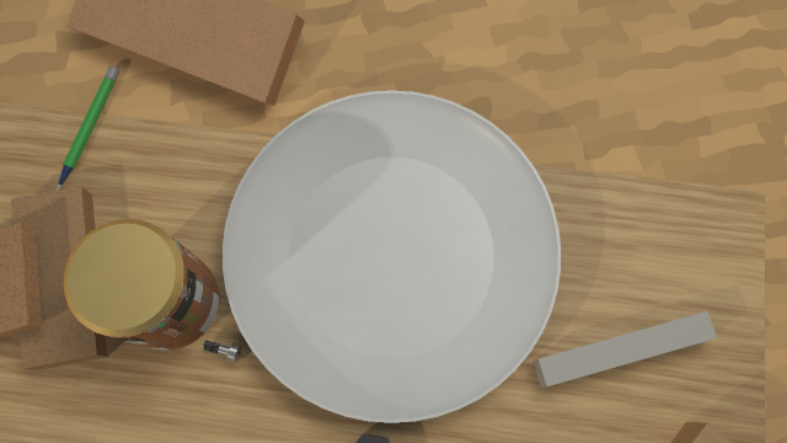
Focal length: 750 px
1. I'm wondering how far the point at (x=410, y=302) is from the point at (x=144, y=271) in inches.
7.8
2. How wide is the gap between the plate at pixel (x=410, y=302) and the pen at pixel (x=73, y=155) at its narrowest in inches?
5.3
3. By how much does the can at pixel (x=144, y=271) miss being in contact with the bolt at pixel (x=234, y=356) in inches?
0.2
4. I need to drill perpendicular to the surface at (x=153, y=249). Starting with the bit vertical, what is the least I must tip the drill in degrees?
0
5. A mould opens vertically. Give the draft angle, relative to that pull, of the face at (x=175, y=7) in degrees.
70
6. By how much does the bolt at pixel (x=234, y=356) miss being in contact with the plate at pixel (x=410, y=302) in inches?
0.6
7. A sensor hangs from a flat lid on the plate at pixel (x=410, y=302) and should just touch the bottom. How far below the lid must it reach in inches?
1.0
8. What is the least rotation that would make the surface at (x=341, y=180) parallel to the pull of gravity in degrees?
90
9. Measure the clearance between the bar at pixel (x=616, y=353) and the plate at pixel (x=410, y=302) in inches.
0.4
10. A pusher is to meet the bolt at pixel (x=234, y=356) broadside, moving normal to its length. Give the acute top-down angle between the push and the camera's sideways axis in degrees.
76
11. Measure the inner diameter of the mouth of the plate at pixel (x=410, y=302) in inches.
9.6
